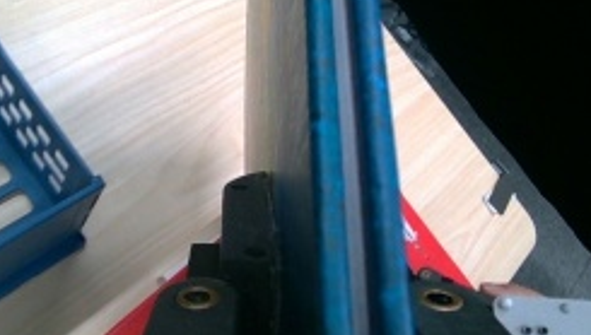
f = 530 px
Can you tell if the spot at (326, 237) is closer to the camera than the spot at (165, 242)? Write 1 for yes and 0 for no.
=> 1
what is distance between the spot at (365, 1) and the spot at (580, 283)
Roughly is fine.
=> Estimated: 1.63 m.
Work out how far the spot at (6, 247) is from the camera's viewpoint. Roughly is fine.
=> The depth is 0.23 m.
Could you work out the distance between the spot at (326, 237) and the spot at (6, 247)? Roughly is fine.
=> The distance is about 0.22 m.
Length of the straight line joining the spot at (324, 198) and the spot at (165, 242)? Roughly is fine.
=> Close to 0.31 m.
Estimate the camera's range to the spot at (365, 1). Roughly is fine.
=> 0.08 m or so.
For this image, determine the depth of the spot at (220, 191). Roughly is fine.
=> The camera is 0.39 m from the spot at (220, 191).
